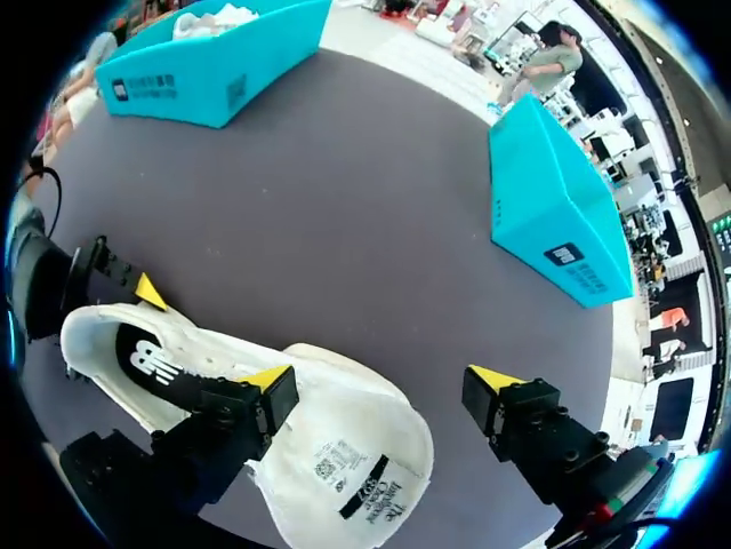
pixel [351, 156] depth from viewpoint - 0.272 m
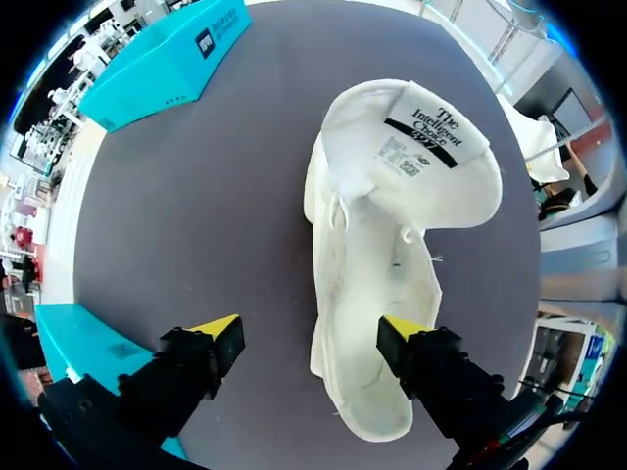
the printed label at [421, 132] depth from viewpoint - 0.066 m
